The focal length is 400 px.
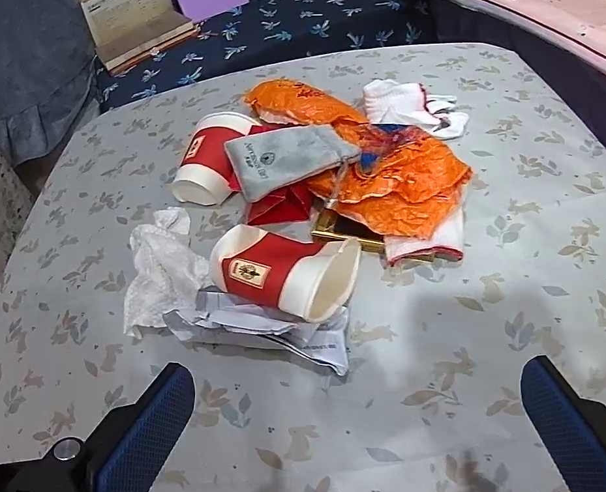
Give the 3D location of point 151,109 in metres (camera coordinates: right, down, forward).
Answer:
(-0.221, -0.192, 0.524)

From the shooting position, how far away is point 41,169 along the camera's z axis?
86.2 cm

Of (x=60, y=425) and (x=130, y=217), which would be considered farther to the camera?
(x=130, y=217)

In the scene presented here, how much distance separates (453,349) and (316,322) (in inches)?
3.53

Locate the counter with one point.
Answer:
[516,291]

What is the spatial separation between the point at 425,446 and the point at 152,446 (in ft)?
0.560

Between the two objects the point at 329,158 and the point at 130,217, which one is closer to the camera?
the point at 329,158

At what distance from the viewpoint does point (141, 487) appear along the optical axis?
78mm

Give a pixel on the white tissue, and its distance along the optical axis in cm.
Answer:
(160, 270), 27.7 cm

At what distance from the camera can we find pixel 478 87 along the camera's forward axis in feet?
1.359

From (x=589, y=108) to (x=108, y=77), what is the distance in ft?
3.177

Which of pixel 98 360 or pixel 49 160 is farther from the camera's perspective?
pixel 49 160

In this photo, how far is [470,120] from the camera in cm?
37.7

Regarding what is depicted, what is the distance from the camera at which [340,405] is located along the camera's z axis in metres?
0.230

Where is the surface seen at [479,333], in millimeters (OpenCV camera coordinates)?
(114, 58, 239)

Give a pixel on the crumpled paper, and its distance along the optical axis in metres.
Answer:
[274, 326], 0.226 metres

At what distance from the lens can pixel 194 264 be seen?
281 mm

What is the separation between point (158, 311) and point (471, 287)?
0.222m

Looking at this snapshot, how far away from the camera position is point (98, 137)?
0.516 m

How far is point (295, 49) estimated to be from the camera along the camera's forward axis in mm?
689

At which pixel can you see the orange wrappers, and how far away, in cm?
(391,173), 26.2 cm
